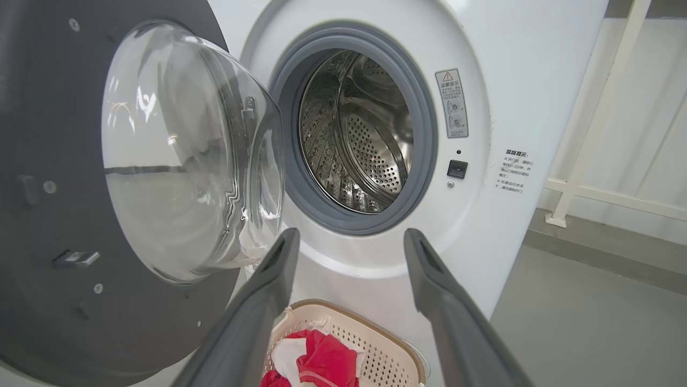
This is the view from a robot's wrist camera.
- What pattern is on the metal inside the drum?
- Rows of small round holes
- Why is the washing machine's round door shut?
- It isn't shut; the door is open.
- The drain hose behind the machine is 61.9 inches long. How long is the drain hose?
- The drain hose is 61.9 inches long.
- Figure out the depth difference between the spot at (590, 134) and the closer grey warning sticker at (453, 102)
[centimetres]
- approx. 60 cm
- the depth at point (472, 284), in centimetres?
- approx. 38 cm
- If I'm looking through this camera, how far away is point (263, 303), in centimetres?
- approx. 7 cm
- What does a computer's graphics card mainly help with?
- Drawing images on the screen
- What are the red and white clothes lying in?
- The red and white clothes are lying in a plastic basket.
